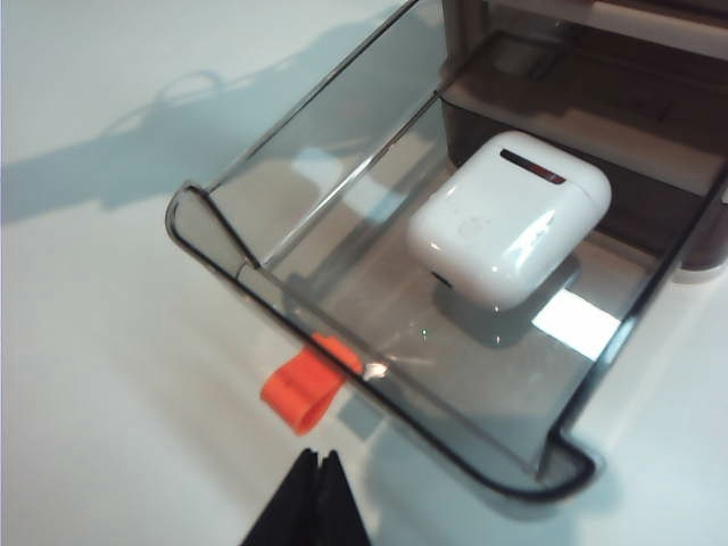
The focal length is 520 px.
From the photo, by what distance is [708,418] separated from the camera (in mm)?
177

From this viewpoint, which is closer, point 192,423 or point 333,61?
point 192,423

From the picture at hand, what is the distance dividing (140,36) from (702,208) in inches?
16.50

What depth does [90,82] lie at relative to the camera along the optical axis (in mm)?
394

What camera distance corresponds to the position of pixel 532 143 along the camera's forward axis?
0.157 metres

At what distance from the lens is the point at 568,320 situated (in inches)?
8.17

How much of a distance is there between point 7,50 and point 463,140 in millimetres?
453

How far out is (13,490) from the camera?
21.6 centimetres

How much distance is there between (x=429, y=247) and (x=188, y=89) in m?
0.281

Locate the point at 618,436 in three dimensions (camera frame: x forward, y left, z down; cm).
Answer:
(18.0, -8.6, 5.7)

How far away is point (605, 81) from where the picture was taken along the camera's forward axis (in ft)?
0.619

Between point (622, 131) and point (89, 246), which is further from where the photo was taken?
point (89, 246)

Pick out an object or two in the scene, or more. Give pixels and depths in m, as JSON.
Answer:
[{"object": "case", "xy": [509, 217], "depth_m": 0.144}, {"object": "smoky drawer floor", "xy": [455, 354], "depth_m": 0.209}]

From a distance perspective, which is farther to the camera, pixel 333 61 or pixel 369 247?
pixel 333 61

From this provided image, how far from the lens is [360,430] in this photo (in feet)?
0.656

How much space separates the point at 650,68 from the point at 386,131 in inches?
3.70

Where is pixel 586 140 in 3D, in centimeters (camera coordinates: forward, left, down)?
(18.6, -7.7, -4.7)

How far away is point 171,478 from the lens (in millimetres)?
205
